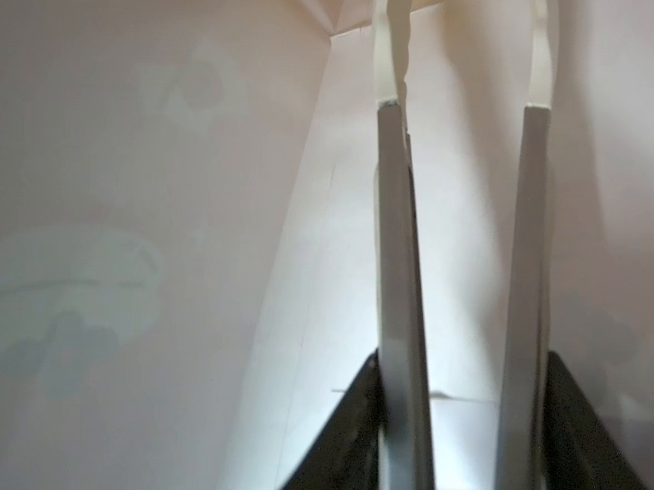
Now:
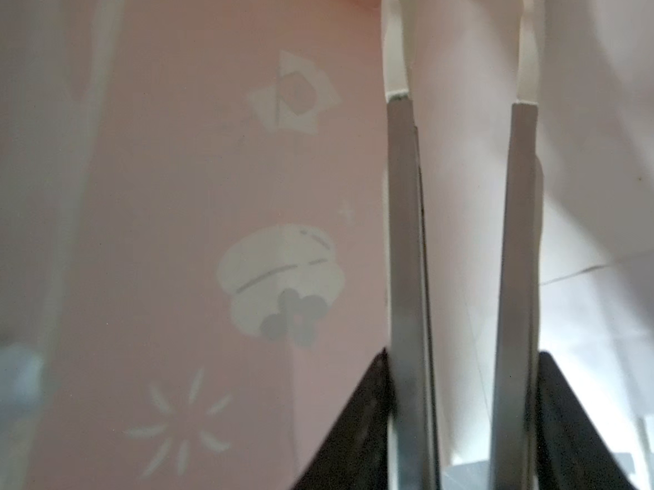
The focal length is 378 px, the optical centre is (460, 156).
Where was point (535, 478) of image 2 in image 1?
on the gripper
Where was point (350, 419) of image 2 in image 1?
on the gripper
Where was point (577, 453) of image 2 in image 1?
on the gripper
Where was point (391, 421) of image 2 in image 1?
on the gripper
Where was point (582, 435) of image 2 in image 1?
on the gripper
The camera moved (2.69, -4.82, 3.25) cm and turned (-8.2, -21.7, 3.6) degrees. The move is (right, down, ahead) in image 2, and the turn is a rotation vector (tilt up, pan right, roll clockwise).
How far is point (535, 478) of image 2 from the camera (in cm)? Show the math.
Match in image 1: it moves with the camera, so can't triangulate
Depth ≈ 8.1 cm
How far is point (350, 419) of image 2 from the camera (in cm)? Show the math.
Match in image 1: it moves with the camera, so can't triangulate
Depth ≈ 7.1 cm
